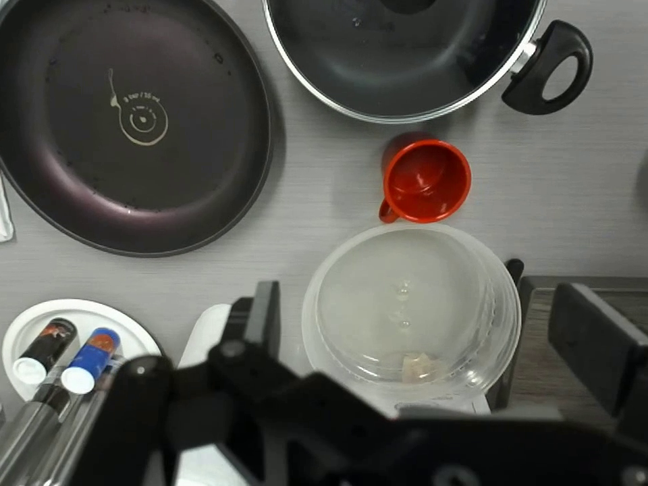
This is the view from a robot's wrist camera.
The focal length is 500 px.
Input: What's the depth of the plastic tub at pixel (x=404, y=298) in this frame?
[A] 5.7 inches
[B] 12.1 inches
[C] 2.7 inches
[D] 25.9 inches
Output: [D]
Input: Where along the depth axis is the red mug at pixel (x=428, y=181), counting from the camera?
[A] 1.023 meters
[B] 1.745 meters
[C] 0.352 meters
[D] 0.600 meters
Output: [D]
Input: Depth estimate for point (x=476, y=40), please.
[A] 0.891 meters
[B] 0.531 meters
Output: [B]
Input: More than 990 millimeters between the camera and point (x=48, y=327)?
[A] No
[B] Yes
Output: [A]
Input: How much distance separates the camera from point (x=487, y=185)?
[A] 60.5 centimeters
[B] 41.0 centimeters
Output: [A]
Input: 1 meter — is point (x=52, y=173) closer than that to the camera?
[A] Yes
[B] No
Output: [A]
